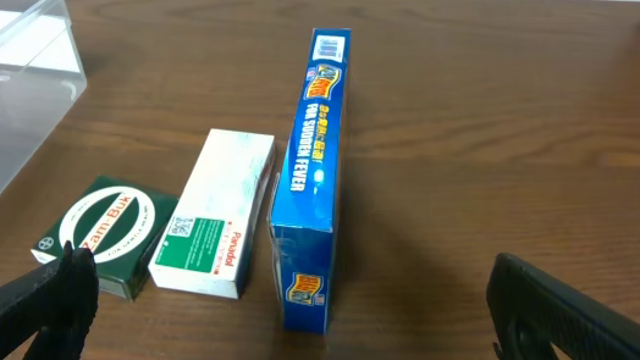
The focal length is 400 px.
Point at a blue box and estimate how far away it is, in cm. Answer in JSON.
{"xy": [304, 205], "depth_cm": 16.3}
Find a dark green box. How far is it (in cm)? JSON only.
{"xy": [115, 221], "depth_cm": 24.4}
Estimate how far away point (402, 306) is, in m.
0.238
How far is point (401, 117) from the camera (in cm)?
36.6
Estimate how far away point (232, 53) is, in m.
0.436
